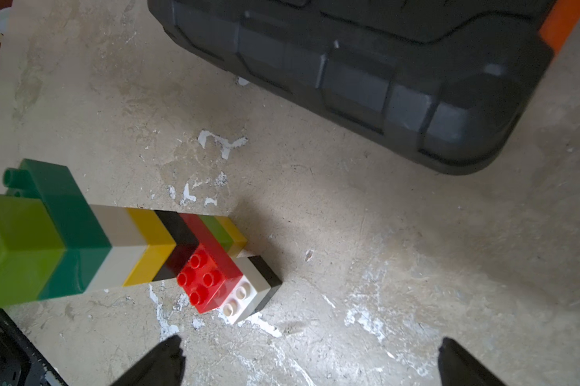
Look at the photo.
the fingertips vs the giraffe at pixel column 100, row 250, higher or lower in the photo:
lower
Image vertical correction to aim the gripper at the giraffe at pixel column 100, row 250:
up
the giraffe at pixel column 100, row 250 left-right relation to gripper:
left
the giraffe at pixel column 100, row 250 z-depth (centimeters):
12.9
